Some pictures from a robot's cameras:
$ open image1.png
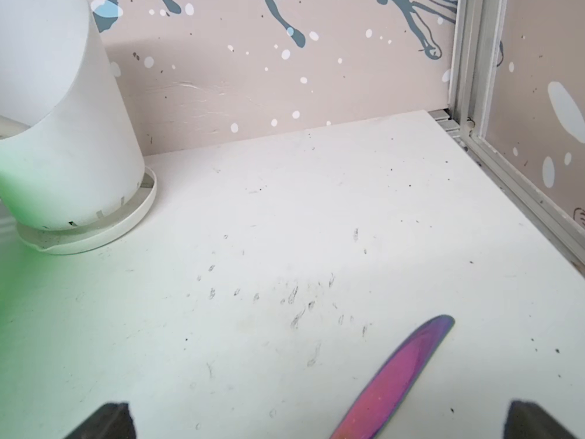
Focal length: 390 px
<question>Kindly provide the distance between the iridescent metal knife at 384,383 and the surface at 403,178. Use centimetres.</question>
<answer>About 20.4 centimetres.</answer>
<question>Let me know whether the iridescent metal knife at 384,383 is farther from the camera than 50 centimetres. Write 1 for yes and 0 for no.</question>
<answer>0</answer>
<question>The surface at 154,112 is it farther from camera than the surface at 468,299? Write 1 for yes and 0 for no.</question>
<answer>1</answer>
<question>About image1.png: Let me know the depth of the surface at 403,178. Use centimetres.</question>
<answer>About 37.8 centimetres.</answer>
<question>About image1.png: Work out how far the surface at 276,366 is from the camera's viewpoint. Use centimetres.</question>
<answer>About 24.3 centimetres.</answer>
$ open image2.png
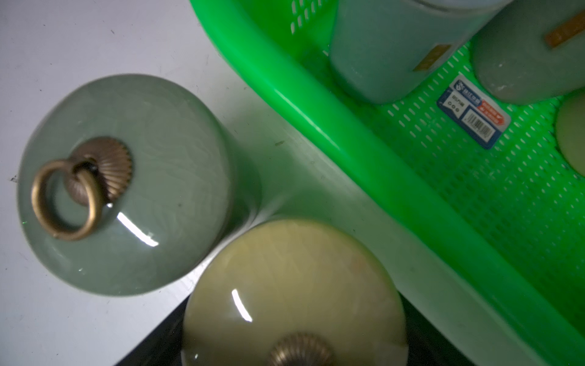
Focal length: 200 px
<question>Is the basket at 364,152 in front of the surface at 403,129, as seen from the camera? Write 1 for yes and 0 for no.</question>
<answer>1</answer>
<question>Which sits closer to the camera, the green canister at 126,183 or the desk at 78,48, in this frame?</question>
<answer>The green canister.</answer>
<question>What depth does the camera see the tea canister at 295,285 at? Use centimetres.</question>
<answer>About 6.6 centimetres.</answer>
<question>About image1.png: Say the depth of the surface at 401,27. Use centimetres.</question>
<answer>About 48.5 centimetres.</answer>
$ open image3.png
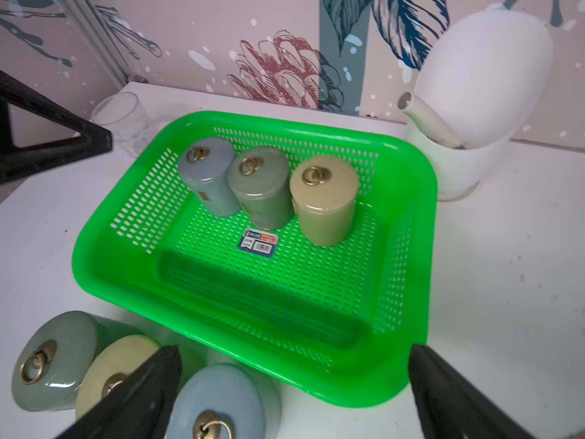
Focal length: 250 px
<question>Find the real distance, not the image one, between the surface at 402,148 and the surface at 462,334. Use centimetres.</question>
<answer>About 21.0 centimetres.</answer>
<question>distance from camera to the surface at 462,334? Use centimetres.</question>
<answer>About 27.9 centimetres.</answer>
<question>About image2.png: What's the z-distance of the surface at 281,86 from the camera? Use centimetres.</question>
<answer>About 6.6 centimetres.</answer>
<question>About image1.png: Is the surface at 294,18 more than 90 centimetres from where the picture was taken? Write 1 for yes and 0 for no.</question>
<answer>0</answer>
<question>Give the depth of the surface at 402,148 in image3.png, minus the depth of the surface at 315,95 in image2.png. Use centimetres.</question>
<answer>22.8 centimetres.</answer>
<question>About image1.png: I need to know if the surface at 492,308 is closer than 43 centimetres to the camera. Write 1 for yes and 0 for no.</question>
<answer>1</answer>
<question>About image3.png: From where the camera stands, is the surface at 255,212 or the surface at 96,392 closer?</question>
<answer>The surface at 96,392.</answer>
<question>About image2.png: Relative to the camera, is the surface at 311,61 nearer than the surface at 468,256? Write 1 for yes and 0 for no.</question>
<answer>0</answer>
